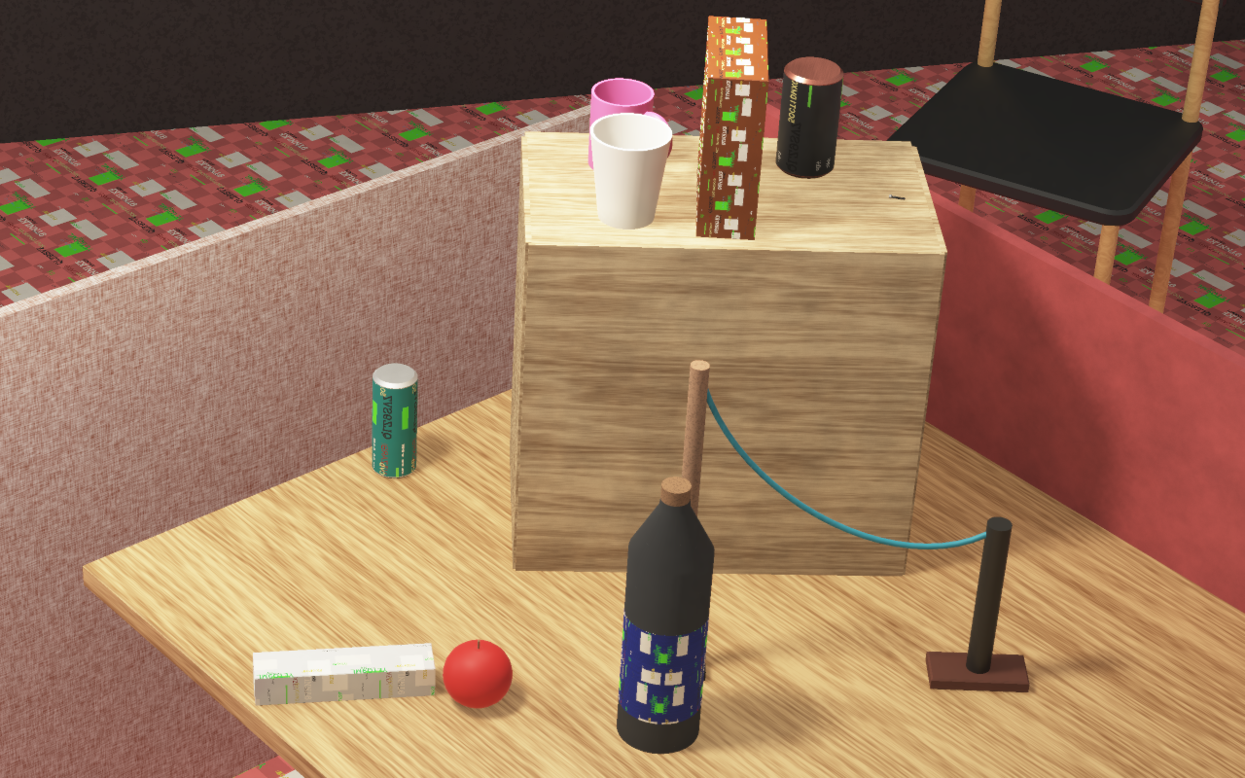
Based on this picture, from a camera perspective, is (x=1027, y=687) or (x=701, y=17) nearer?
(x=1027, y=687)

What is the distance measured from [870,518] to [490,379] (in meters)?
0.90

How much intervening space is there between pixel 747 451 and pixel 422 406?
0.85 meters

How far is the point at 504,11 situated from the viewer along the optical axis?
566.6 centimetres

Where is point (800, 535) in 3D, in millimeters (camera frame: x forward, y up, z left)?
(3200, -167, -202)

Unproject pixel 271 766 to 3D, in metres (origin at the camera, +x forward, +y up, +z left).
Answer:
(3.970, -0.533, 0.495)

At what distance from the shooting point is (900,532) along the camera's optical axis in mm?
3205

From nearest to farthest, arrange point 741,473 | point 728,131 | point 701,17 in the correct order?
point 728,131
point 741,473
point 701,17

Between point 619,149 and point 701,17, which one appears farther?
point 701,17

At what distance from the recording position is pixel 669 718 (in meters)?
2.92

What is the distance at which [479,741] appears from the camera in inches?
116.06

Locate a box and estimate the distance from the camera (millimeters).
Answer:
(731, 127), 2943 millimeters

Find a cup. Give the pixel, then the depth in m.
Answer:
(628, 167), 2.968 m

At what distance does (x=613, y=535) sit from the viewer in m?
3.19

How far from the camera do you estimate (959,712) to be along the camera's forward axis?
3032mm

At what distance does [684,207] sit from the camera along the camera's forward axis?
306.8 centimetres

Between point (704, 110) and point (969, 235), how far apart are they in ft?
1.71

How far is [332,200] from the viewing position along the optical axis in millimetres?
3592

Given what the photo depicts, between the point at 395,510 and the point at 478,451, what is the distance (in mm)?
160
